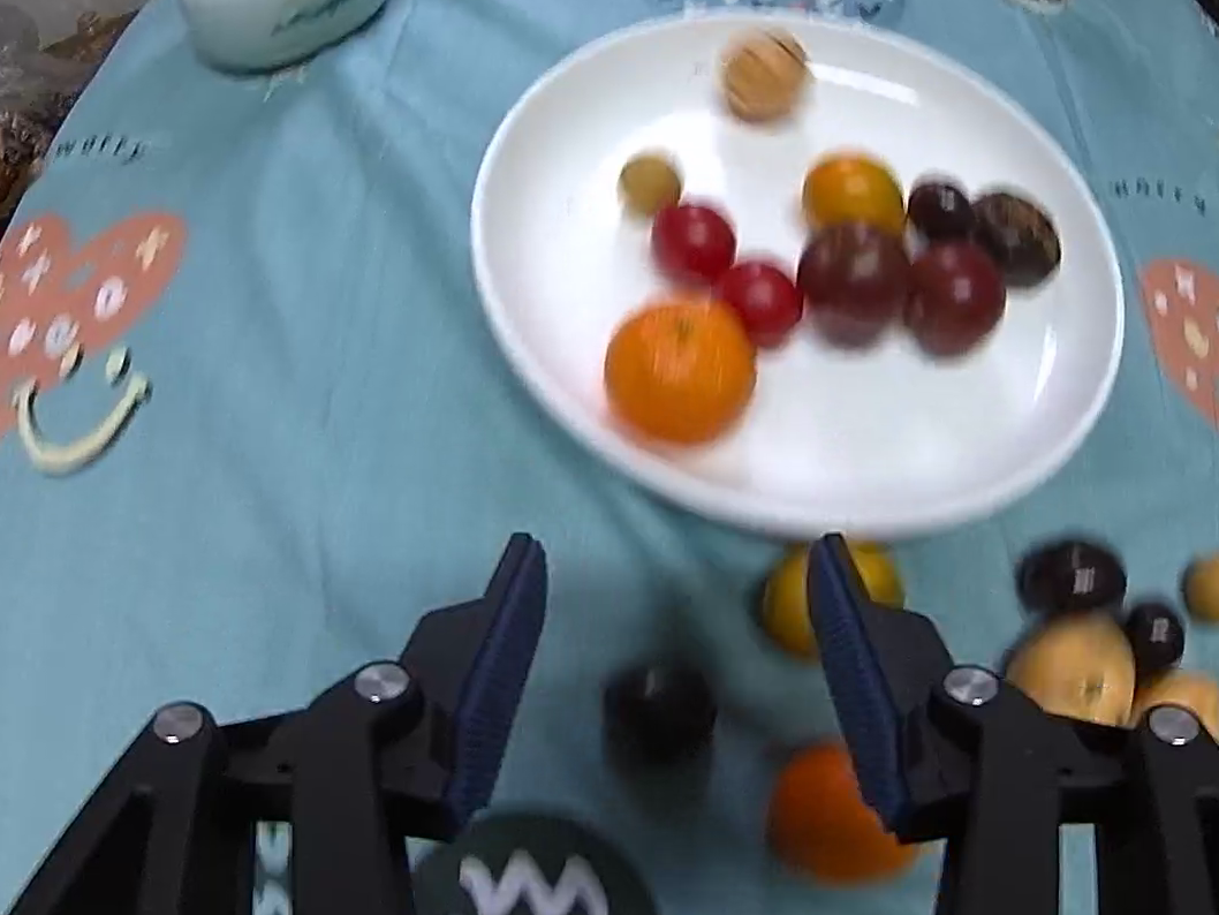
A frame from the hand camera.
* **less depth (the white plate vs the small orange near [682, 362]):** The small orange.
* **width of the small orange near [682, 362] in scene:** 1.7 inches.
